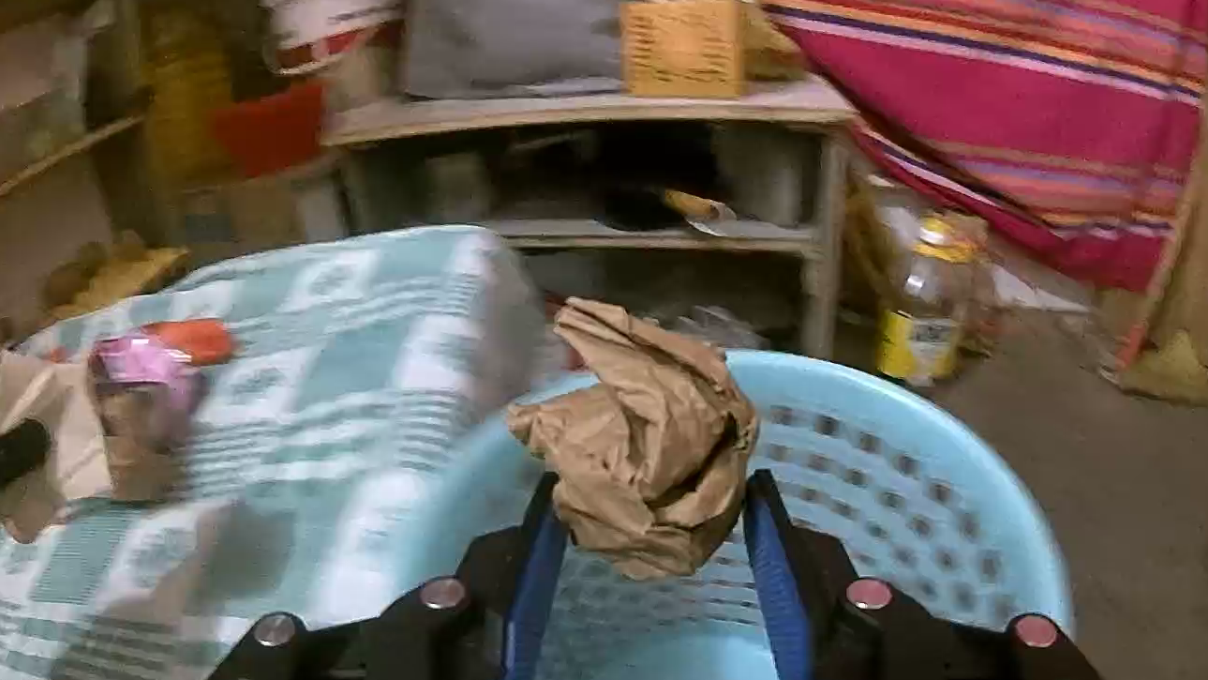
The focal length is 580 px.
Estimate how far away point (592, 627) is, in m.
0.331
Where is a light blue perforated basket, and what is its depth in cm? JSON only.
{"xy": [932, 526], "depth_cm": 24.3}
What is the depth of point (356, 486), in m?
0.244
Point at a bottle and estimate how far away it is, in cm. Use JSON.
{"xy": [928, 310], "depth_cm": 94.8}
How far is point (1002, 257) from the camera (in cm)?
115.2
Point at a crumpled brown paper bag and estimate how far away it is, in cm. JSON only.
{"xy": [642, 442], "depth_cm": 10.1}
